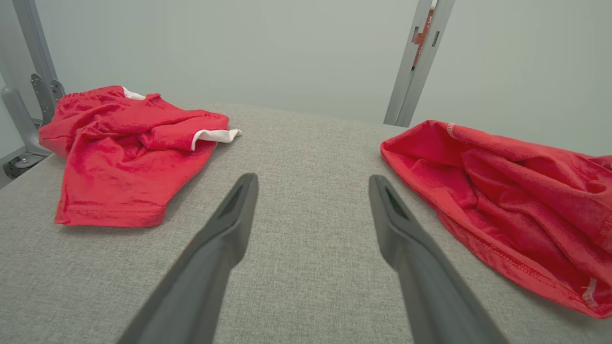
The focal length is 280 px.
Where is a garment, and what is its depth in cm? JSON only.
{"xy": [537, 207], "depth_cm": 22.5}
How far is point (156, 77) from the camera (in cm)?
77.3
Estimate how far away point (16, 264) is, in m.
0.19
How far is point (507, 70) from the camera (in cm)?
68.4
